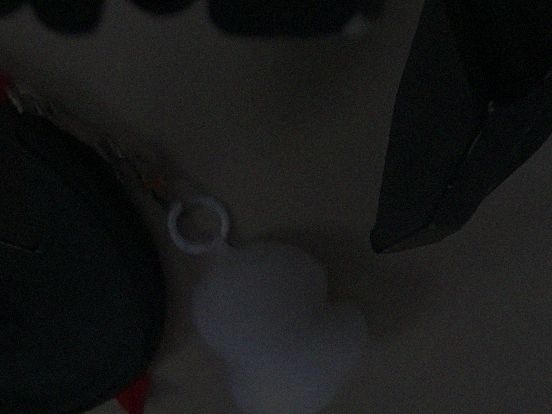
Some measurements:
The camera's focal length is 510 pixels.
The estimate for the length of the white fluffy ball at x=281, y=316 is 0.062m.
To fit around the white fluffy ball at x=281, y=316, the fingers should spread 0.044m.
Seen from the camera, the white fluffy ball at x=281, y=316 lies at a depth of 0.159m.
